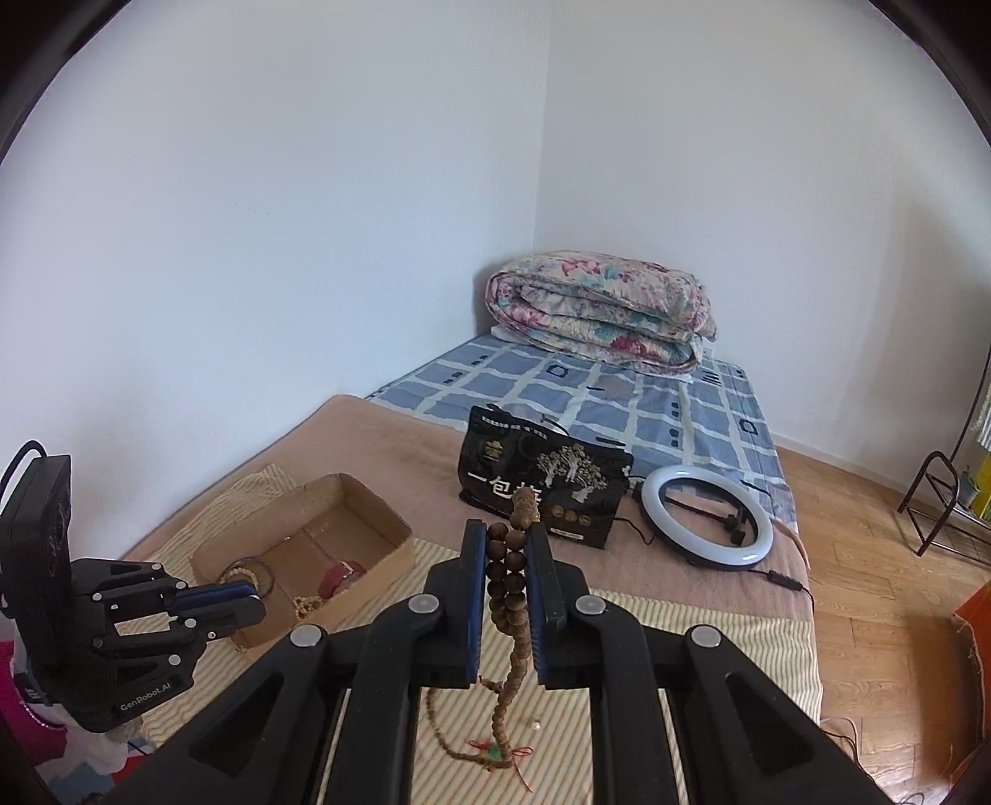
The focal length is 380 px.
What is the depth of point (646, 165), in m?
1.166
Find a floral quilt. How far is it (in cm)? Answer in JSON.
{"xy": [631, 314], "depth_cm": 107.1}
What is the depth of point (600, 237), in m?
1.400
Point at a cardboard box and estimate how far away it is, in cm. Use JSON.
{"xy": [332, 518], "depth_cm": 49.9}
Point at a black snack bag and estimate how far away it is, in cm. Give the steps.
Pixel: (580, 479)
Opposite edges: (460, 449), (619, 502)
Span in pixels = √((619 - 460)² + (502 - 449)²) = 168 px
Actual span ≈ 23.3 cm
Distance from the camera = focal length · actual span / span in pixels = 380 · 23.3 / 168 = 52.7 cm
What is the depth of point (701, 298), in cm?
98.3
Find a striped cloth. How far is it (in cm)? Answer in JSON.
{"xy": [549, 722], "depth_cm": 29.4}
